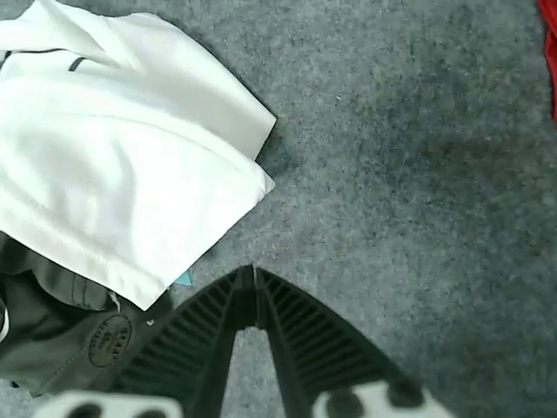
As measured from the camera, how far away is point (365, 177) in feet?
0.808

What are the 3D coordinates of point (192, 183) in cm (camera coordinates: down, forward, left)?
(-1.4, 20.1, 4.3)

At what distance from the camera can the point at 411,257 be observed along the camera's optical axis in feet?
0.794

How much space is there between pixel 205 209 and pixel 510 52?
0.201m

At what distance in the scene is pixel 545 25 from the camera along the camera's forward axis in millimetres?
230

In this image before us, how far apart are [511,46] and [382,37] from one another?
2.96 inches

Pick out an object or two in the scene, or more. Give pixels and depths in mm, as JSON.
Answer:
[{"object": "white shirt", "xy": [113, 165], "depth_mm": 194}]

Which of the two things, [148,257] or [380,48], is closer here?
[148,257]

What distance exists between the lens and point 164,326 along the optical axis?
100 millimetres

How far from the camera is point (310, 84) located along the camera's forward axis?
25.1 centimetres

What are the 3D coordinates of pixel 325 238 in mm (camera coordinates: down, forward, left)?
(18, 250, -30)

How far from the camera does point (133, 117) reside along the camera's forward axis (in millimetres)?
195

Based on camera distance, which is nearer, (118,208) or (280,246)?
(118,208)

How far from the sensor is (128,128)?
0.638 feet

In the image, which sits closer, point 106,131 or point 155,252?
point 106,131

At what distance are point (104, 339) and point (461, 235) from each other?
22.0cm

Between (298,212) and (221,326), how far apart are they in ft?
0.511

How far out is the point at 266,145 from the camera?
0.838ft
